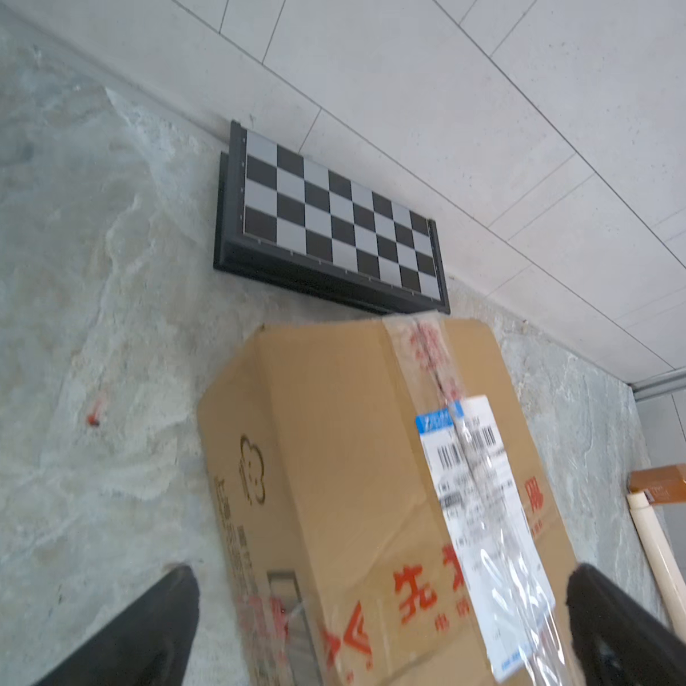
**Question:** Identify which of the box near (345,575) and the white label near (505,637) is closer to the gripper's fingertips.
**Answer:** The box.

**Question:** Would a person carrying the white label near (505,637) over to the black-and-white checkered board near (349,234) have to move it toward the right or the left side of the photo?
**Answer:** Left.

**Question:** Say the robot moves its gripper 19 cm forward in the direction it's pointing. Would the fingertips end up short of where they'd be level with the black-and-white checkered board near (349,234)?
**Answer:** Yes.

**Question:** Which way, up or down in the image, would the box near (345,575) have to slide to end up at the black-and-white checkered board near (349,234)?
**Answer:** Up.

